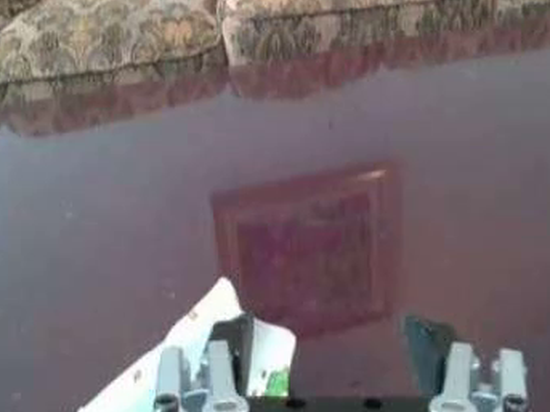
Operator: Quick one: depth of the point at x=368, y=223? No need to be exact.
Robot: ~40 cm
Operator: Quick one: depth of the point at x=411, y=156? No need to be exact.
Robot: ~46 cm
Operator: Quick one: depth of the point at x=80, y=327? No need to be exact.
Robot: ~35 cm
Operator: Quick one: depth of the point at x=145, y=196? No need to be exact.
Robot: ~46 cm
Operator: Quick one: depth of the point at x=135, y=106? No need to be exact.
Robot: ~60 cm
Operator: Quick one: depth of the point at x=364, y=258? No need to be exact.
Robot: ~37 cm
